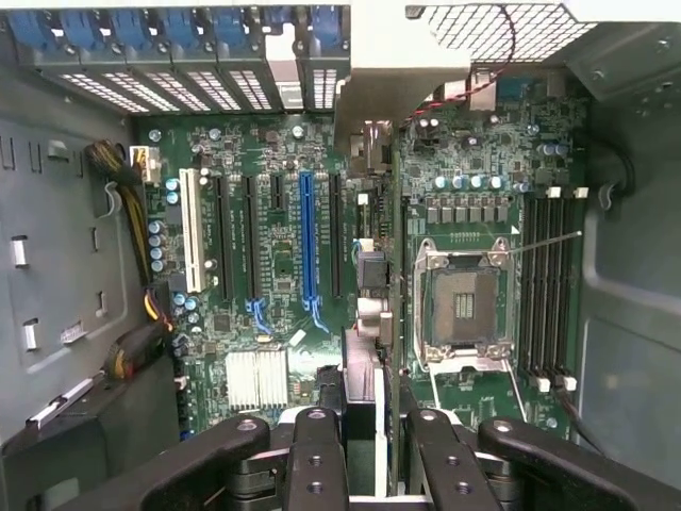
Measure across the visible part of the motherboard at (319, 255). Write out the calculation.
Actual size ≈ 31.5 cm
Opposite edges: (150, 255), (578, 257)
Apparent size = √((578 - 150)² + (257 - 255)²) = 428 px
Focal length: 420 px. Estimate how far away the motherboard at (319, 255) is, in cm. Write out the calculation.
Distance from the camera = focal length · actual size / apparent size = 420 · 31.5 / 428 = 30.9 cm
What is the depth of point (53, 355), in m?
0.20
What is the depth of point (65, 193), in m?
0.22
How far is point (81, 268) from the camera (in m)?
0.23
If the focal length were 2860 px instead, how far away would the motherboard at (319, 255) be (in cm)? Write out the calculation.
Distance from the camera = focal length · actual size / apparent size = 2860 · 31.5 / 428 = 210.5 cm
